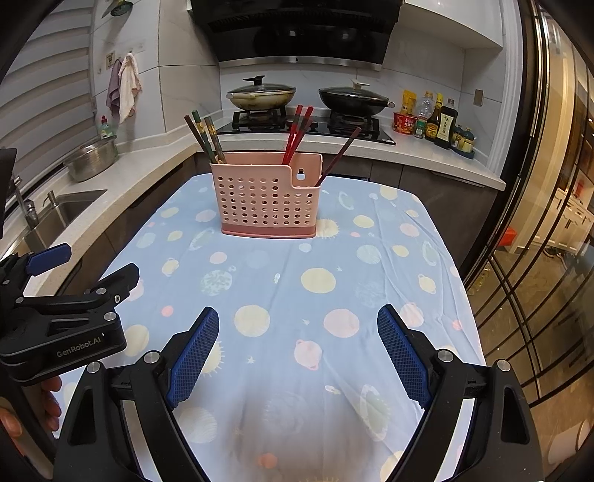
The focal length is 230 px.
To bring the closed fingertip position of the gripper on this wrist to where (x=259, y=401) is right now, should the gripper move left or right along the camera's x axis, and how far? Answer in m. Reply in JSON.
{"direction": "left", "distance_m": 0.045}

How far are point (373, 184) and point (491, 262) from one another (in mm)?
822

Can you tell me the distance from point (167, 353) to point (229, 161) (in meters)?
0.384

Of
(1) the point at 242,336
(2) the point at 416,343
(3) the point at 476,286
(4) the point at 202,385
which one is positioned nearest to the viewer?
(2) the point at 416,343

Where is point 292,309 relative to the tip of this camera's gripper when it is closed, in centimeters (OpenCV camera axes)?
(-0.9, 4.8, 18.9)

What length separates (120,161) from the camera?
688 millimetres

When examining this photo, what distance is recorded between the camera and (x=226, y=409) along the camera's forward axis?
0.677 ft

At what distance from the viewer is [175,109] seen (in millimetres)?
752

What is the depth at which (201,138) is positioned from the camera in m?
0.307

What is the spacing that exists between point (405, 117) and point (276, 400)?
1.257 metres

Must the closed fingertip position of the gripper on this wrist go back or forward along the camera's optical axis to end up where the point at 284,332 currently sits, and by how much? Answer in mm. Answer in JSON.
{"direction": "forward", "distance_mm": 161}

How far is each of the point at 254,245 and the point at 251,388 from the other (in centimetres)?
25.3

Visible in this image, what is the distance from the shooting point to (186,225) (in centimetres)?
45.0

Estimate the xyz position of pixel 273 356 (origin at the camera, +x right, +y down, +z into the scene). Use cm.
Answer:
(-3.2, 13.3, 26.3)

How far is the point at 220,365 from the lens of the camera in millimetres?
247

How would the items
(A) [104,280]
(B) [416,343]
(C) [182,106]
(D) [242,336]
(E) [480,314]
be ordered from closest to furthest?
1. (B) [416,343]
2. (A) [104,280]
3. (D) [242,336]
4. (C) [182,106]
5. (E) [480,314]

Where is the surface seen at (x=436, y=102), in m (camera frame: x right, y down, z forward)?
(0.715, -0.762, 0.852)

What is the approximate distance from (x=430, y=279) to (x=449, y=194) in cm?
63.8

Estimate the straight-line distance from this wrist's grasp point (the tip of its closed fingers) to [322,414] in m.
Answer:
0.171

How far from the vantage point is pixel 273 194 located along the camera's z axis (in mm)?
374

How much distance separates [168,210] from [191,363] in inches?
20.67

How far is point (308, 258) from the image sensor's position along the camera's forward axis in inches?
15.54

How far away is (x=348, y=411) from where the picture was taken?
0.210 m

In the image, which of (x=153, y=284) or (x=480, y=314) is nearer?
(x=153, y=284)

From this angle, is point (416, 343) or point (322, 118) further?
point (322, 118)

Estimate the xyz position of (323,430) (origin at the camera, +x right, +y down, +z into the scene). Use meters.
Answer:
(0.027, 0.199, 0.194)

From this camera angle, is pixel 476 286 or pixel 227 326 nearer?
pixel 227 326
